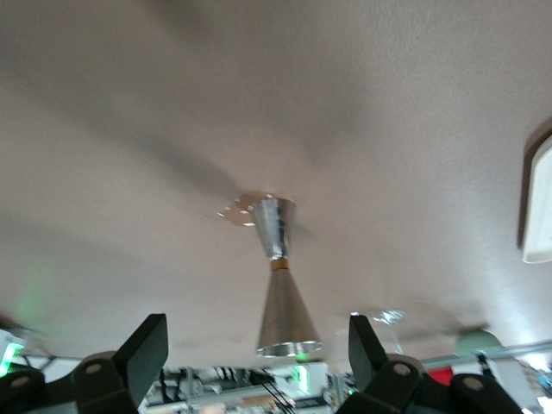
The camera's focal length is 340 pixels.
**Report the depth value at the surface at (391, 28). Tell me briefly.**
It's roughly 6.3 inches from the lens.

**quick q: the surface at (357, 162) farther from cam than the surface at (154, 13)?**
Yes.

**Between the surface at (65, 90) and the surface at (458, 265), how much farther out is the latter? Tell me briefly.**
Roughly 11.7 inches.

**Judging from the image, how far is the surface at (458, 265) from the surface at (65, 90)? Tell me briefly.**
Straight line: 19.2 inches.

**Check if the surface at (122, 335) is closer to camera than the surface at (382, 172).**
No.

